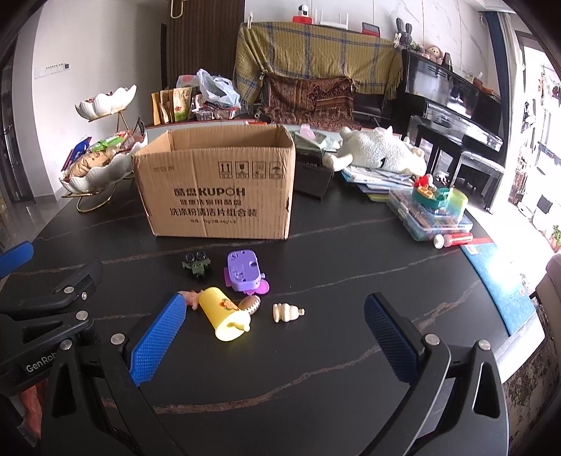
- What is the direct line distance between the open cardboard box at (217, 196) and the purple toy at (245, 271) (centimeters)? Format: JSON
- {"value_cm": 11.0}
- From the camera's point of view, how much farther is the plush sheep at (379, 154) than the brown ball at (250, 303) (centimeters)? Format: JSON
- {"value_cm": 25.2}
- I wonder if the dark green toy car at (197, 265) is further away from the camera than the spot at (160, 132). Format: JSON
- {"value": false}
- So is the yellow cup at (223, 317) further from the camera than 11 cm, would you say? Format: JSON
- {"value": true}
